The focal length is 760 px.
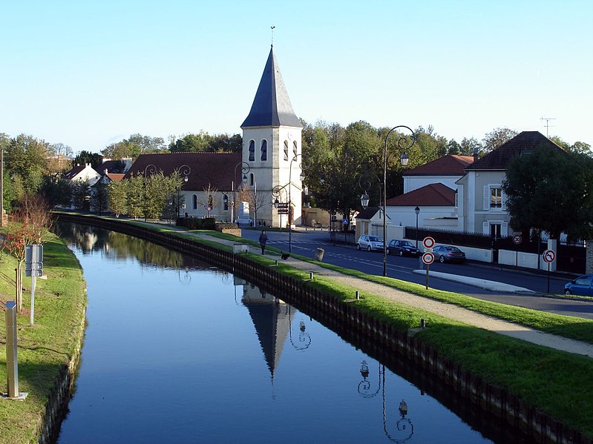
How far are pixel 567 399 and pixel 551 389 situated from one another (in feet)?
2.07

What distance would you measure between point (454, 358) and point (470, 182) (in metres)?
39.5

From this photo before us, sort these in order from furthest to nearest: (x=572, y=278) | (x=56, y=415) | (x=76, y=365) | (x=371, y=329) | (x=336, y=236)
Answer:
(x=336, y=236) → (x=572, y=278) → (x=371, y=329) → (x=76, y=365) → (x=56, y=415)

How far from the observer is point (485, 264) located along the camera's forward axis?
163 ft

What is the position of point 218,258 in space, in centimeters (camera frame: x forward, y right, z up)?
(5659, -583, -272)

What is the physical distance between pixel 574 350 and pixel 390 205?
51.0 meters

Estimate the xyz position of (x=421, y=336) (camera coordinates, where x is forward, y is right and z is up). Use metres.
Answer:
(22.50, 3.71, -3.42)

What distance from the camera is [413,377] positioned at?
22047 mm

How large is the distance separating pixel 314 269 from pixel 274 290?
2514 millimetres

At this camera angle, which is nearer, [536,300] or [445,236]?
[536,300]

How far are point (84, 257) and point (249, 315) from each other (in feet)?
93.6

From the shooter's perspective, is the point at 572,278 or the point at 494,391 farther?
the point at 572,278

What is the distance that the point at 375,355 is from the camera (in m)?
25.1

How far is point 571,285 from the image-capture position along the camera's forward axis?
3359 centimetres

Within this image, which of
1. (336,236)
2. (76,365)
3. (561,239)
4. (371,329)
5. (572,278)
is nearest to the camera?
(76,365)

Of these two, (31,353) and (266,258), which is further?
(266,258)

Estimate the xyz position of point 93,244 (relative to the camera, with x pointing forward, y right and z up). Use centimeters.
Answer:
(7062, -1893, -208)

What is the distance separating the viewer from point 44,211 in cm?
6309

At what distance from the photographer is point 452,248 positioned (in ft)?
165

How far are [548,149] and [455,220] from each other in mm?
20447

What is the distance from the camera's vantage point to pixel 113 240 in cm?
7531

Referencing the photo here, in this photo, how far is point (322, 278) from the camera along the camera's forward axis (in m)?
36.9

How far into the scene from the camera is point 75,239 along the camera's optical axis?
7531cm
